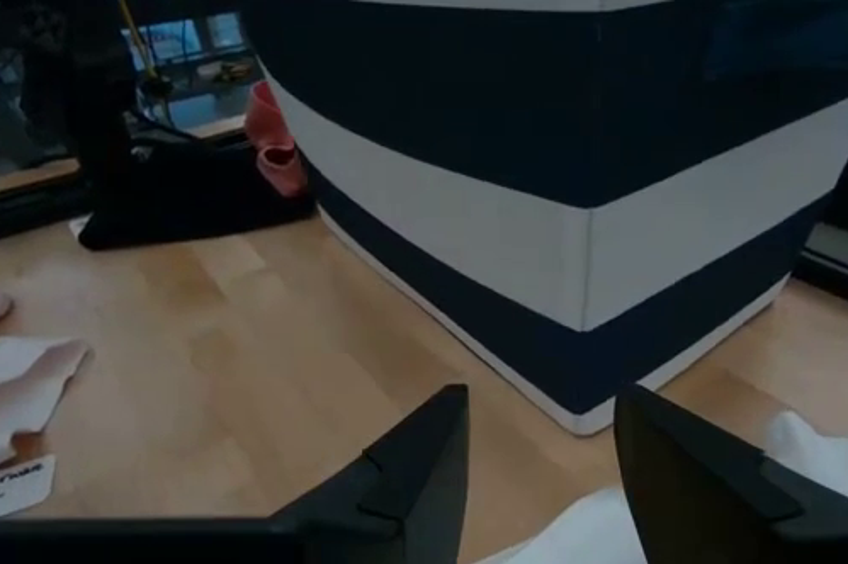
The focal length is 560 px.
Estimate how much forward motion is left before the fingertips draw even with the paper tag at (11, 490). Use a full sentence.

In the pointing direction, the distance still to close between the jaws and the paper tag at (11, 490) is 14.5 centimeters.

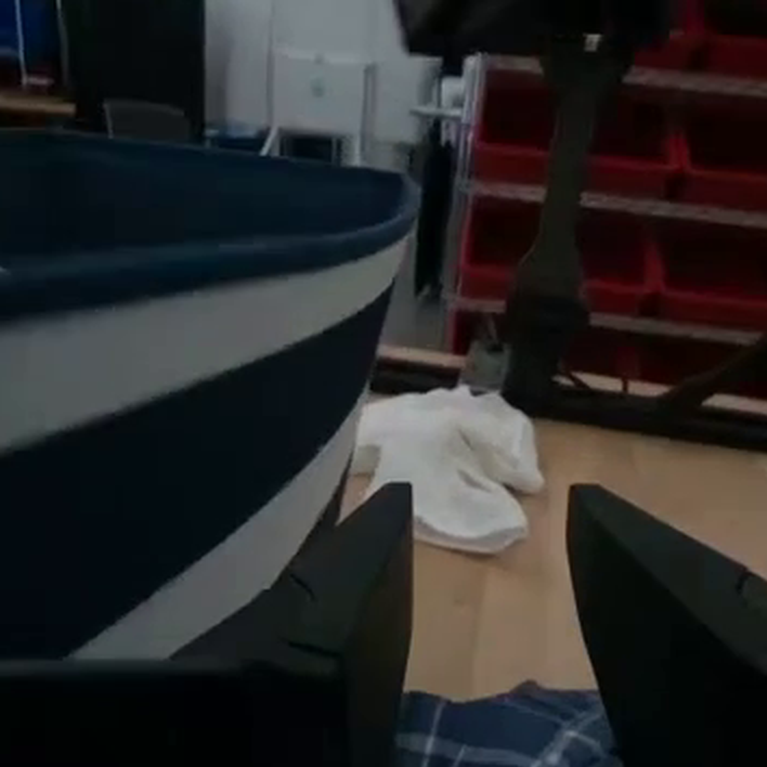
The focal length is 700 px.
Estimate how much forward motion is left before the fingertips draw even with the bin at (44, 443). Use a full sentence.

In the pointing direction, the distance still to close between the jaws and the bin at (44, 443) is 2.9 centimeters.

